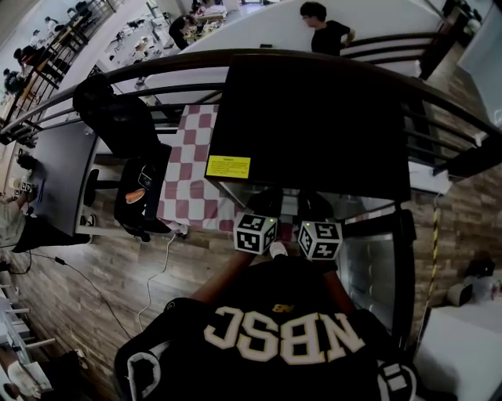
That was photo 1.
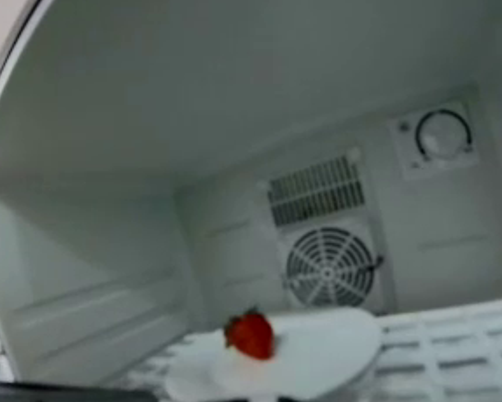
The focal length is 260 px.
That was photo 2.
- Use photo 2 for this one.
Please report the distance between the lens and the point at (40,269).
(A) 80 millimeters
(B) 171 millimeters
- B
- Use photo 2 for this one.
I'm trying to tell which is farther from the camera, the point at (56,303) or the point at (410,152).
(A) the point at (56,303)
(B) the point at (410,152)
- B
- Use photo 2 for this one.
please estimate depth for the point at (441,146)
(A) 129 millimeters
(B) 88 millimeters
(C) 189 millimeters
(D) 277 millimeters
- C
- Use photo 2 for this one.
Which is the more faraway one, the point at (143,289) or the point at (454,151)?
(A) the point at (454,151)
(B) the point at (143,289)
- B
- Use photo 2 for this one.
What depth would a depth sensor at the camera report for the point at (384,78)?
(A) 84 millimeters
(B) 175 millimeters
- B
